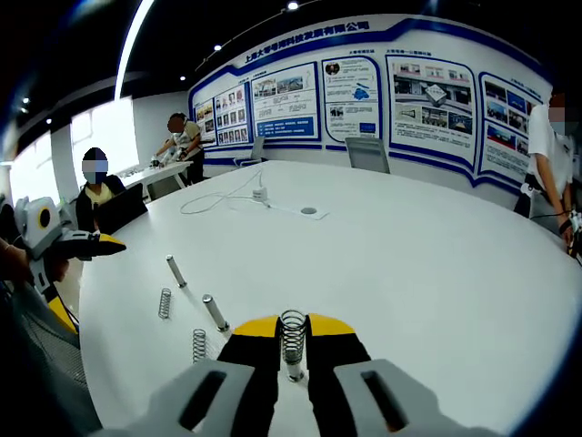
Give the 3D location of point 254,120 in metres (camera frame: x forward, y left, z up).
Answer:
(2.714, 0.652, 1.690)

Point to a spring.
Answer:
(291,336)

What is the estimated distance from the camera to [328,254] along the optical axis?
0.33 metres

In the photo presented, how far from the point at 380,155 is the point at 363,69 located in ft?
3.60

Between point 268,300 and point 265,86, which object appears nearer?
point 268,300

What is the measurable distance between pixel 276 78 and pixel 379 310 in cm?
291.8

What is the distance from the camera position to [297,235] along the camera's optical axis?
388mm

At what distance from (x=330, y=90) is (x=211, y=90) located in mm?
2785

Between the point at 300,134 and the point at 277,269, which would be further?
the point at 300,134

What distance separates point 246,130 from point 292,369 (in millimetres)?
3375

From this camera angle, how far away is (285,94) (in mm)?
2168

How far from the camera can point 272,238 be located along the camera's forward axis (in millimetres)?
385

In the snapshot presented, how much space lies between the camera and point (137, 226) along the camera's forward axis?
1.593 ft

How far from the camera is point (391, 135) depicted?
1.66 meters

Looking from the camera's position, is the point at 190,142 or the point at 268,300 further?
the point at 190,142

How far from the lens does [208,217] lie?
0.50 m

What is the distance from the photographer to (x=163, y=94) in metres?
3.10

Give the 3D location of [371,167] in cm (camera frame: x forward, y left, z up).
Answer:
(134.7, -59.3, 44.2)
